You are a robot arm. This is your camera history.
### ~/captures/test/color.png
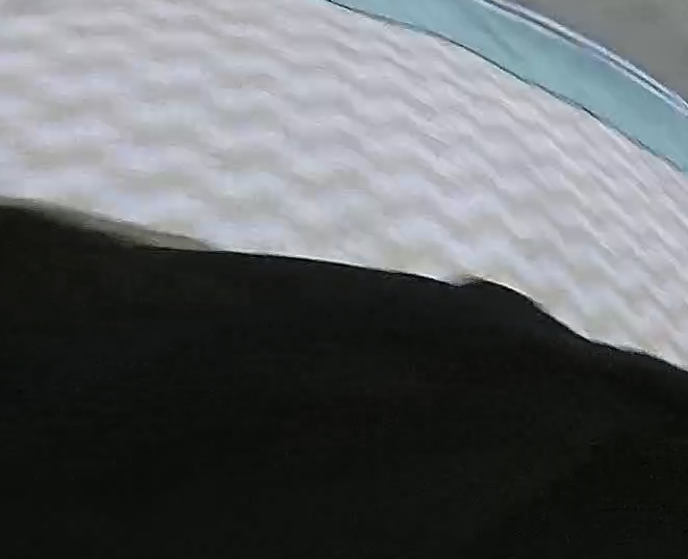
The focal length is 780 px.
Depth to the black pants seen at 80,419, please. 0.197 m.
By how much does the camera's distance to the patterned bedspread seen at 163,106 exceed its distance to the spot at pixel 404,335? 0.087 m.
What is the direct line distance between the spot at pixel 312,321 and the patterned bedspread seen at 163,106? 0.159 m.
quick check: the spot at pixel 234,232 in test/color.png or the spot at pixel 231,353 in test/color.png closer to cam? The spot at pixel 231,353 in test/color.png.
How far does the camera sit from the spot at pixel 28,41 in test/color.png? 0.331 m.
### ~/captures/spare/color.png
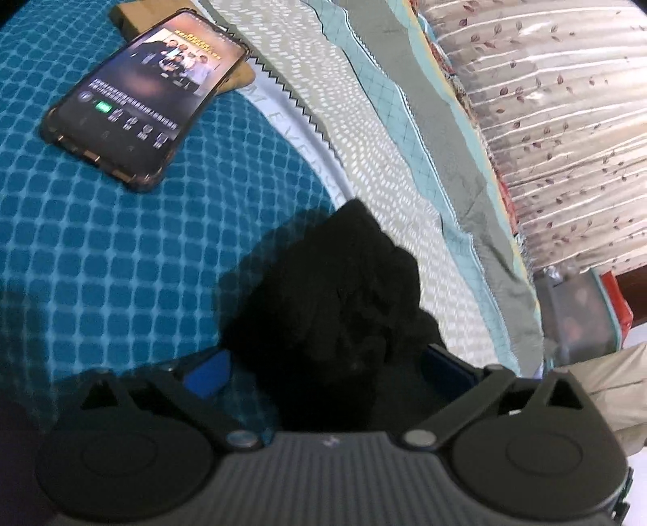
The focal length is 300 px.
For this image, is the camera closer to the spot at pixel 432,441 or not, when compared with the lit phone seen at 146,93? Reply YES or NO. YES.
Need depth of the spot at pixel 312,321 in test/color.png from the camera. 0.247 m.
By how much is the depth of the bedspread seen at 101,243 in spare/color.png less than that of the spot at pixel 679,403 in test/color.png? 0.234 m.
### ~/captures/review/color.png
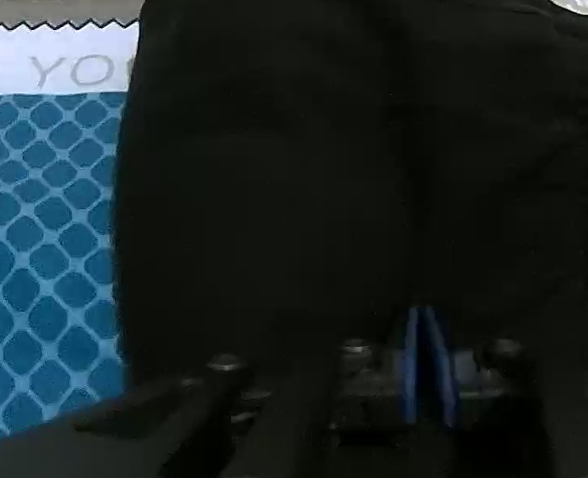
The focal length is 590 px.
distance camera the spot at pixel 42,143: 0.180 m.
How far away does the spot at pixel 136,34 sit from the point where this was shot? 0.218 m.
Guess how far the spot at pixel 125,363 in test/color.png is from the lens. 0.212 m.
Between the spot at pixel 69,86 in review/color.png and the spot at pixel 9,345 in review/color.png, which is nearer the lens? The spot at pixel 9,345 in review/color.png.
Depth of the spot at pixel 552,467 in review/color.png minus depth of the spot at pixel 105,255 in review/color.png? -0.103 m.
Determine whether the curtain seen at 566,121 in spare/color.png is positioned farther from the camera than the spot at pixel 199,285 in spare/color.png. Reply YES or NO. YES.
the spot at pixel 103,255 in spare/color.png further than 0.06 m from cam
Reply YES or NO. YES.
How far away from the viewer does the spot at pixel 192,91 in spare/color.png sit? 0.143 m.
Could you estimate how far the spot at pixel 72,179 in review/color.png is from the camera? 0.174 m.
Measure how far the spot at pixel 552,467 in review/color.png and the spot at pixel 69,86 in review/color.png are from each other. 0.192 m.
